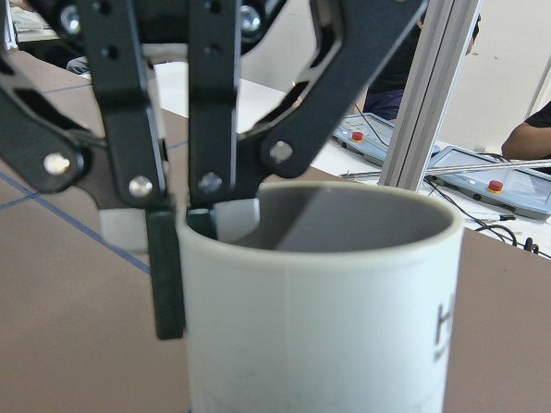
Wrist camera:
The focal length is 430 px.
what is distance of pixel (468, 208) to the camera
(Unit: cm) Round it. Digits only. 94
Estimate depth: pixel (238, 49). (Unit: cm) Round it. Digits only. 10
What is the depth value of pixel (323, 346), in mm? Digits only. 93
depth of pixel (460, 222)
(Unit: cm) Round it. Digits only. 11
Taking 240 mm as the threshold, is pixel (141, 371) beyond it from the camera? yes
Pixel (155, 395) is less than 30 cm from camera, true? no
